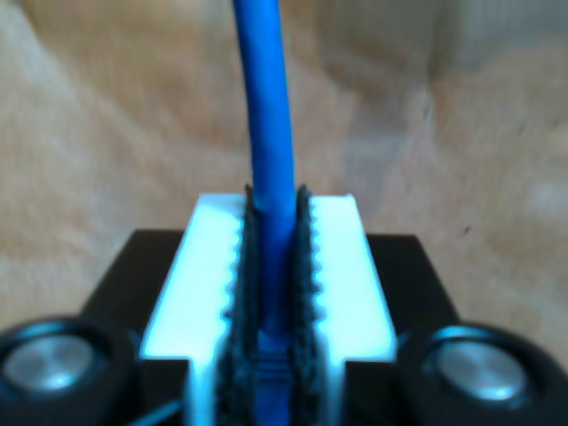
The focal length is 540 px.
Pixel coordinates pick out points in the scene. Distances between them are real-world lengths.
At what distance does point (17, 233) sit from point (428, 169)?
129mm

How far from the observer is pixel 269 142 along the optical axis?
9.5cm

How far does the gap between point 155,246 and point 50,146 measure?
0.086m

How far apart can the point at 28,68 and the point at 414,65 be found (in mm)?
103

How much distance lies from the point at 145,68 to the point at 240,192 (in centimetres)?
4.2

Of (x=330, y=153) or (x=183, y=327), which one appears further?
(x=330, y=153)

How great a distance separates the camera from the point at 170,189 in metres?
0.161

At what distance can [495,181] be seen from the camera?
14.5cm

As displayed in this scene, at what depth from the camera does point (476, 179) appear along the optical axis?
0.146m

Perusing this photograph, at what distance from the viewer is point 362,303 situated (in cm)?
7.7

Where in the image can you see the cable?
(267, 133)

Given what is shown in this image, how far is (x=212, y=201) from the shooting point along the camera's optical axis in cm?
10.5

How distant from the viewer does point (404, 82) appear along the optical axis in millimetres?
141

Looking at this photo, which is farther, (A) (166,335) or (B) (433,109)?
(B) (433,109)

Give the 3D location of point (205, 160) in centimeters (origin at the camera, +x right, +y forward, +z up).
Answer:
(-2.4, 15.5, 1.5)

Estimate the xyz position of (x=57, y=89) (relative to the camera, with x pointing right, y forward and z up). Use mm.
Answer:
(-65, 152, 34)

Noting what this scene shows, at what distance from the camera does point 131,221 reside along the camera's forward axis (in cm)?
16.7
